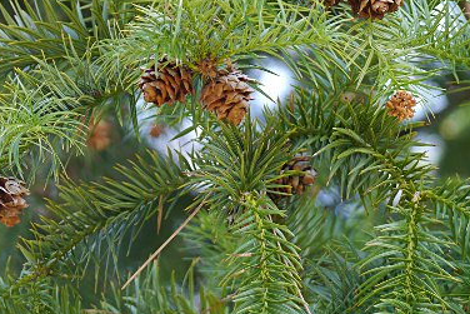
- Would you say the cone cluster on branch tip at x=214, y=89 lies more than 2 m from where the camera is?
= no
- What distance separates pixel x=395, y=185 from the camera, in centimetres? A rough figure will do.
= 70
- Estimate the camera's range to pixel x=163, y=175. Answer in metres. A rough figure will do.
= 0.76
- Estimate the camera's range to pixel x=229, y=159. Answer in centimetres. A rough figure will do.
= 71
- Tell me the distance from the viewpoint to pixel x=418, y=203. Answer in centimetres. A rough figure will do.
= 69
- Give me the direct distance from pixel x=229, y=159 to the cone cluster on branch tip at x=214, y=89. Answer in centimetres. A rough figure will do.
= 5
